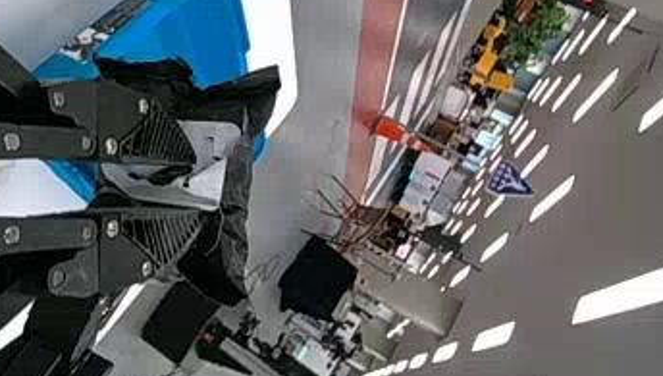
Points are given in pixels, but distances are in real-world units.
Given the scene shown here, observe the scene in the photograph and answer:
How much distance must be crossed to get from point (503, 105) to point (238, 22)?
9.61m

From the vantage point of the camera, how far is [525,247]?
5.61 meters

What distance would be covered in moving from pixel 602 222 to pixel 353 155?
8.694 feet

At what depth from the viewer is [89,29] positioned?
13.88 inches

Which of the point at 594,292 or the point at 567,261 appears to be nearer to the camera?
the point at 594,292

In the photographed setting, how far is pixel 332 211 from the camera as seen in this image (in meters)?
5.10

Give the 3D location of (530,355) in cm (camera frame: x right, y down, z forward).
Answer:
(195.6, 165.1, 410.5)

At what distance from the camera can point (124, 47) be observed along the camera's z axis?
329mm

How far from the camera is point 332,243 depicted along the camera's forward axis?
5065 millimetres

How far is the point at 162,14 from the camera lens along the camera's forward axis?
34.6 cm

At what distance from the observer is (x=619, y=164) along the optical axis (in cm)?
453.2

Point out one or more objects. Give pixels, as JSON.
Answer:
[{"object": "packet", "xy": [238, 197]}]

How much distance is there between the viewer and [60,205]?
1.435ft

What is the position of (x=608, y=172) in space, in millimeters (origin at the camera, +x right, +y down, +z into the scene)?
(3090, -173, 4684)

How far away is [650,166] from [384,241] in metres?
4.32

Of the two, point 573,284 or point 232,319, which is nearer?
point 232,319

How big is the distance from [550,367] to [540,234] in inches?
83.55

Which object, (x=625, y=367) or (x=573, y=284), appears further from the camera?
(x=573, y=284)
